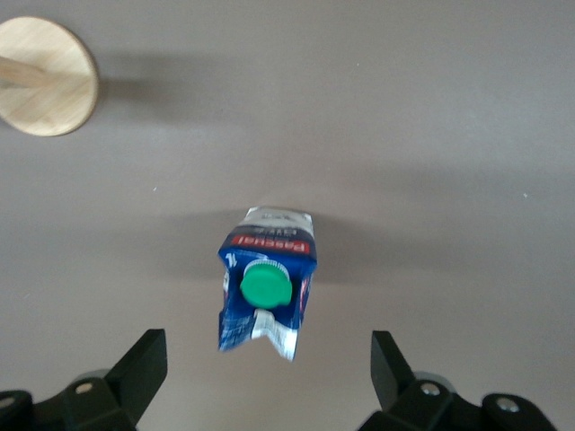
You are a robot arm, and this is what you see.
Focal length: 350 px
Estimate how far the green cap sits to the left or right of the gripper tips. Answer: Left: 0.5cm.
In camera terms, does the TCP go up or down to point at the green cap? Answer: Up.
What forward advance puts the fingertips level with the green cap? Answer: 6.5cm.
